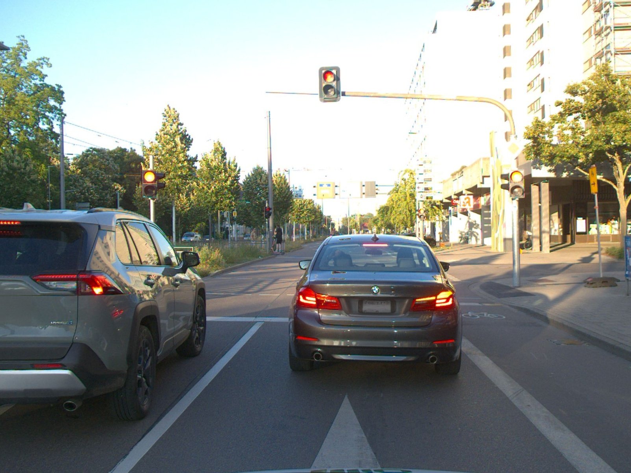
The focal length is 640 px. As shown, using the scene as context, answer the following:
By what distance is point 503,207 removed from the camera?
140ft

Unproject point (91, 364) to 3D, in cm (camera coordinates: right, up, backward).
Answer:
(-151, -82, -432)

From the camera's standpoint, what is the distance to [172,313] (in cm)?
625

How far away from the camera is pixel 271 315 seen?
11672 mm

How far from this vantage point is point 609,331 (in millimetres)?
9079

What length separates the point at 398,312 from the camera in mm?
6055

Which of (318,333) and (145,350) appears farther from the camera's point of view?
(318,333)

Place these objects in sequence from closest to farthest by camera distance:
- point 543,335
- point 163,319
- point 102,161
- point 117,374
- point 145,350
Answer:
point 117,374 → point 145,350 → point 163,319 → point 543,335 → point 102,161

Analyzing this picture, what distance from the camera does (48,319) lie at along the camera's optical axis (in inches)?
168

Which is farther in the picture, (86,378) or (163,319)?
(163,319)

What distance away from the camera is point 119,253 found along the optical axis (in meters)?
5.15

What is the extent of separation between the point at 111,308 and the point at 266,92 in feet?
48.3

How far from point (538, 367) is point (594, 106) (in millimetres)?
30615

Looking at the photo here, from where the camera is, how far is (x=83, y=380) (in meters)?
4.41

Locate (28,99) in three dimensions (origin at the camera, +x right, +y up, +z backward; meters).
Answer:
(-28.91, 13.09, -64.54)

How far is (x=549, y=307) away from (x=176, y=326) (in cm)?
813

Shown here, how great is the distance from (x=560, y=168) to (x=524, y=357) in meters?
32.3

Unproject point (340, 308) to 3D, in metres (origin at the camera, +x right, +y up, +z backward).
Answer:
(0.25, -0.66, -6.16)

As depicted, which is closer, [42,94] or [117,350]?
[117,350]

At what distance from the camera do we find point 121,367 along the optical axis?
468cm

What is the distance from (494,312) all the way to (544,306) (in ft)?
3.07

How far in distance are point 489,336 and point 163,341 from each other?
5.41 m

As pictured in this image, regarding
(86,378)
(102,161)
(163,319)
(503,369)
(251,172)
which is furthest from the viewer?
(102,161)
